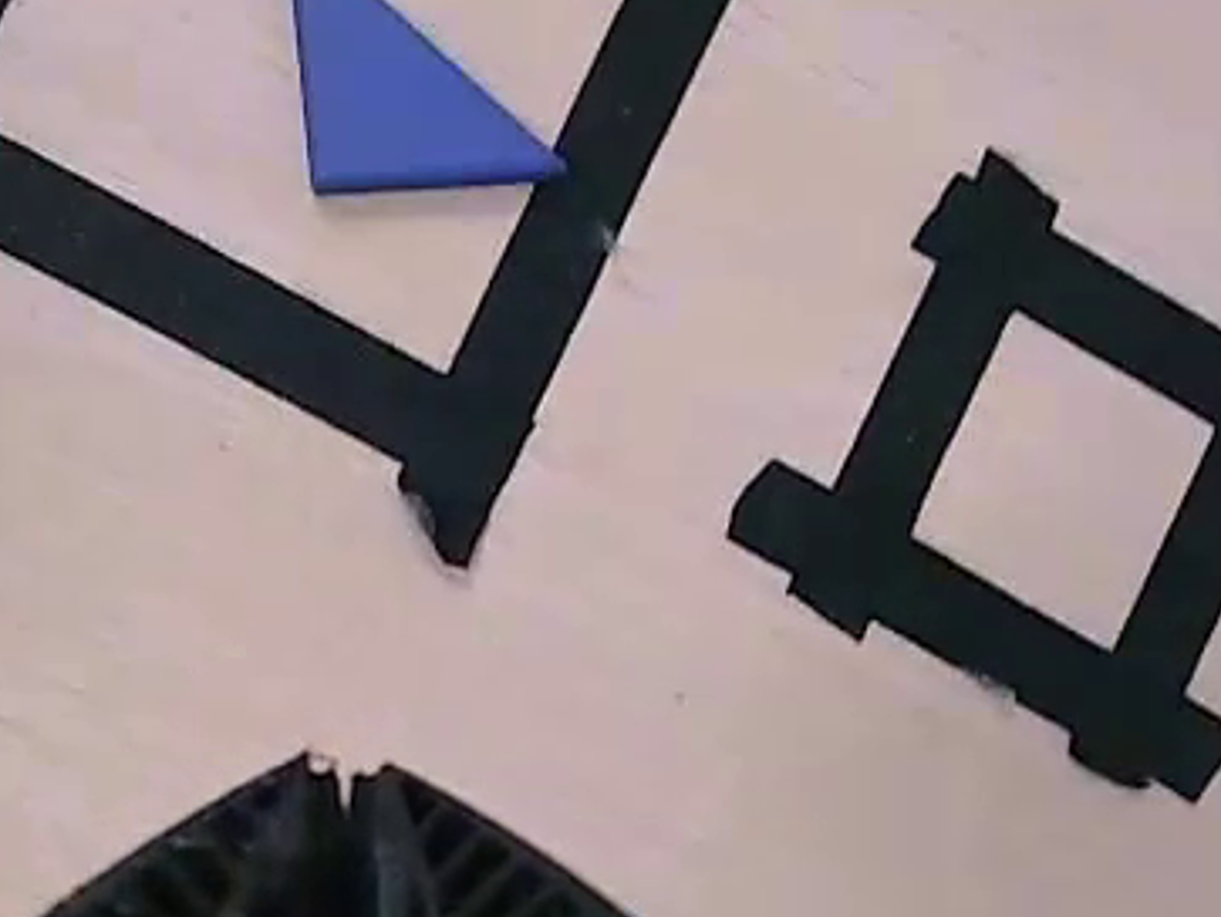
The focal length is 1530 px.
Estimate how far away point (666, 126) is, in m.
0.30
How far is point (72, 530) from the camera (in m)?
0.28
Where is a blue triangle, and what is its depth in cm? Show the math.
Pixel: (399, 116)
Opposite edges: (311, 178), (431, 45)
Size in pixels = sqrt((431 - 311)**2 + (178 - 45)**2) = 179 px
True size ~ 3.3 cm
Distance from the camera = focal length * true size / size in pixels = 1530 * 3.3 / 179 = 28.2 cm
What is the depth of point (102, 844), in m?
0.28
